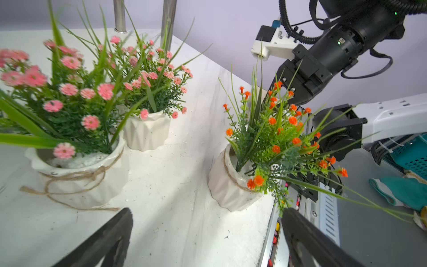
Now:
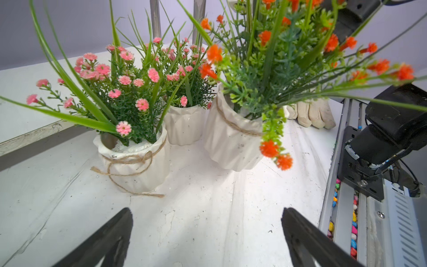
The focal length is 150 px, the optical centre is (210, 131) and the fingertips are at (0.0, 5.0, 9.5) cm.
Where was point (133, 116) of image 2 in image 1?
[80, 129]
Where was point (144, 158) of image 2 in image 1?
[94, 173]
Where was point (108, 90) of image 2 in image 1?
[44, 100]
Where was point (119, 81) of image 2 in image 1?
[60, 90]
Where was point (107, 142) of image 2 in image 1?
[45, 152]
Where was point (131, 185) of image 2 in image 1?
[78, 201]
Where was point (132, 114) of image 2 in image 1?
[79, 127]
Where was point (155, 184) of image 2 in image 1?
[108, 197]
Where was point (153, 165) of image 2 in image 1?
[107, 179]
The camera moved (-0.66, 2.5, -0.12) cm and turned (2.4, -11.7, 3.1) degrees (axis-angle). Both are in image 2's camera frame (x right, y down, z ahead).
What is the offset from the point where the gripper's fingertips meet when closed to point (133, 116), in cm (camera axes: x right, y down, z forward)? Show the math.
Match in image 1: (80, 129)
Lens distortion: small
Corrected for the turn = (80, 129) rotated by (-2.4, 11.7, -3.1) degrees = (126, 140)
Disparity in y = 140 − 116 = 24 px
Pixels from centre = 140 − 131 = 9 px
Depth = (focal length × move down − pixels from centre × move ahead) / disparity = (150 × 2.5 − 9 × (-0.12)) / 24 = (375 − (-1.08)) / 24 = 376.08 / 24 = 15.7 cm
Right of the camera ≈ -8.1 cm
Down from the camera ≈ -1.4 cm
From the fingertips = (right, down, depth) − fingertips = (-8.1, -1.4, 15.7) − (0.0, 5.0, 9.5) = (-8.1, -6.4, 6.2) cm
Is that point where the fingertips would close? no
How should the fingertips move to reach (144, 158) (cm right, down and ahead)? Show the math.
Match in image 1: (94, 173)
Lens distortion: small
Corrected for the turn = (94, 173) rotated by (-2.4, 11.7, -3.1) degrees = (138, 179)
Disparity in y = 179 − 158 = 21 px
Pixels from centre = 179 − 131 = 48 px
Depth = (focal length × move down − pixels from centre × move ahead) / disparity = (150 × 2.5 − 48 × (-0.12)) / 21 = (375 − (-5.76)) / 21 = 380.76 / 21 = 18.1 cm
Right of the camera ≈ -7.9 cm
Down from the camera ≈ 3.0 cm
From the fingertips = (right, down, depth) − fingertips = (-7.9, 3.0, 18.1) − (0.0, 5.0, 9.5) = (-7.9, -2.0, 8.6) cm
Is that point where the fingertips would close? no
